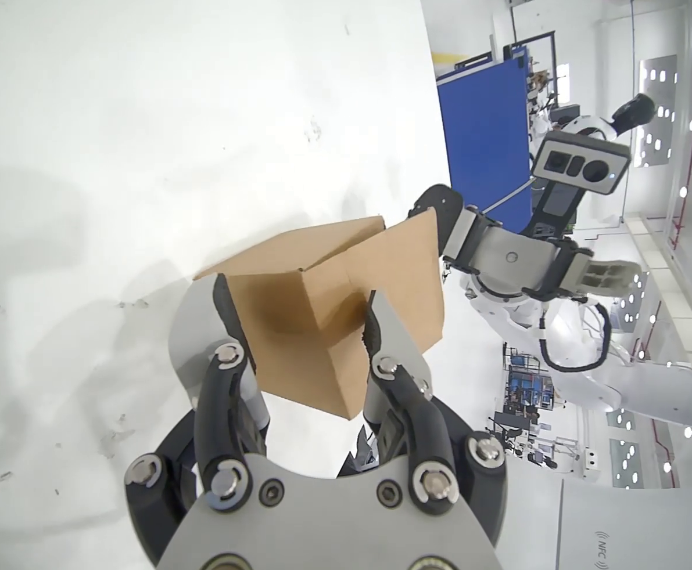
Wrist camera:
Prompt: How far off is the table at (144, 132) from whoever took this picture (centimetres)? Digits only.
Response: 13.0

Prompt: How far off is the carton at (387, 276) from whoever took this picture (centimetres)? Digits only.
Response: 13.9

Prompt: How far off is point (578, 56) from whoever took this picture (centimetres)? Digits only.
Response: 501.4

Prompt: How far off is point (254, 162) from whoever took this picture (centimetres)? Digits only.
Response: 18.6

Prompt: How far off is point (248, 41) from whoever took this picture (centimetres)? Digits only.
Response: 18.2

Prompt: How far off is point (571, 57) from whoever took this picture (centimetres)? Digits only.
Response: 506.2

